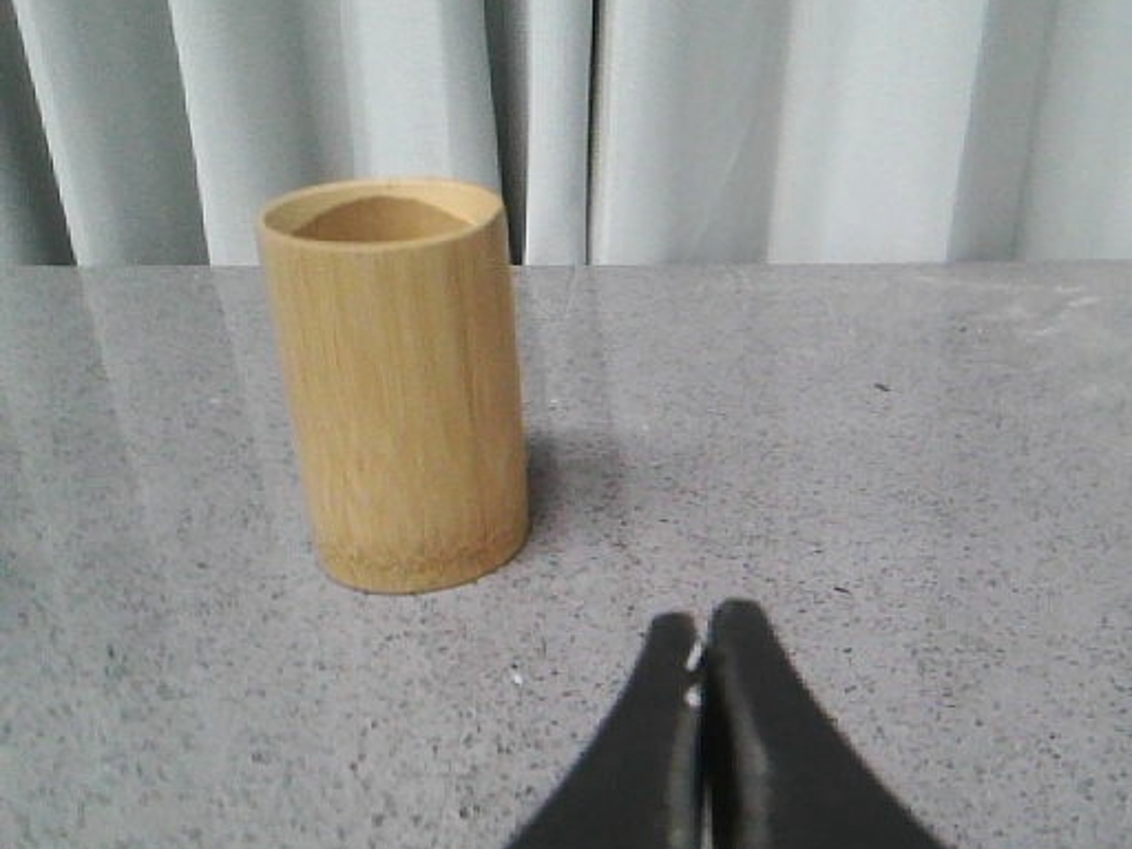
Do you know how wide the bamboo cylinder @ column 385, row 273 is?
Answer:
74 mm
Please, the length of the bamboo cylinder @ column 385, row 273?
Answer:
It's about 145 mm long.
